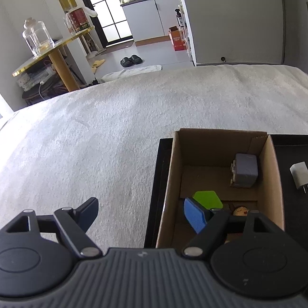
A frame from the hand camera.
* **distance camera to the grey cube at pixel x=244, y=170:** 9.8 inches
* **the green block at pixel x=208, y=200 z-depth:** 9.1 inches
* **the brown cardboard box at pixel x=272, y=170 z-depth:** 8.2 inches
* **nearest pick (the surface at x=154, y=122, the surface at x=241, y=263):** the surface at x=241, y=263
* **the surface at x=129, y=213/the surface at x=71, y=167 farther from lens:** the surface at x=71, y=167
